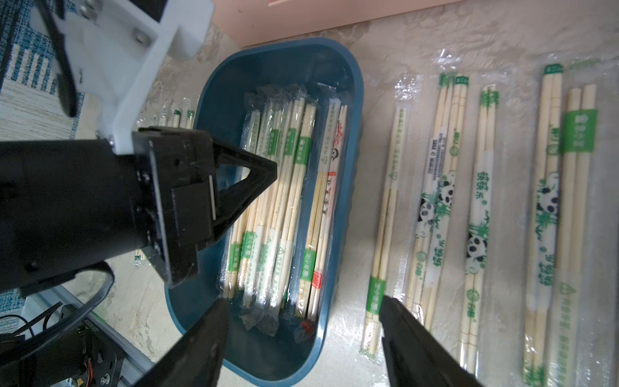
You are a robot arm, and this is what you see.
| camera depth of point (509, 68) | 16.9 cm |
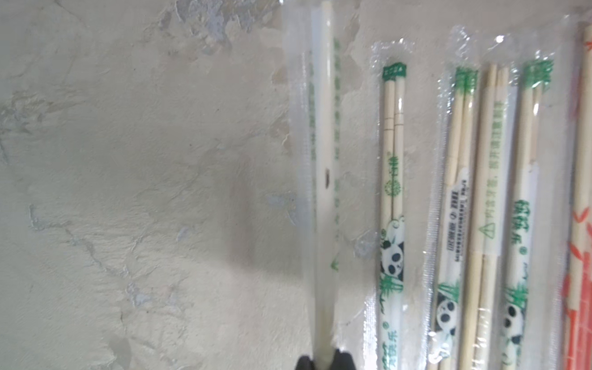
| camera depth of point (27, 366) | 20.7 cm |
